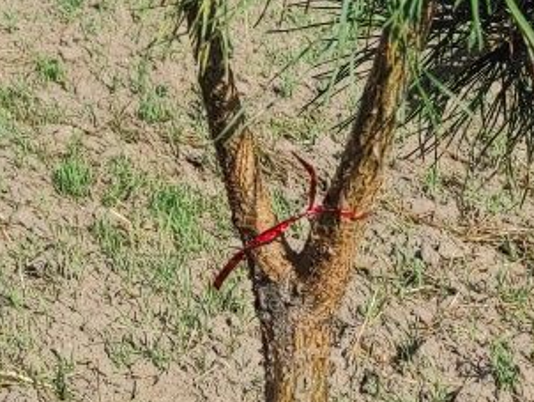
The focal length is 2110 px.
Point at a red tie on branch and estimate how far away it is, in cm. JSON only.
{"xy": [285, 224], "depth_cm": 117.7}
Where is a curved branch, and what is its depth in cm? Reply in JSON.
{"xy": [312, 328], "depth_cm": 120.4}
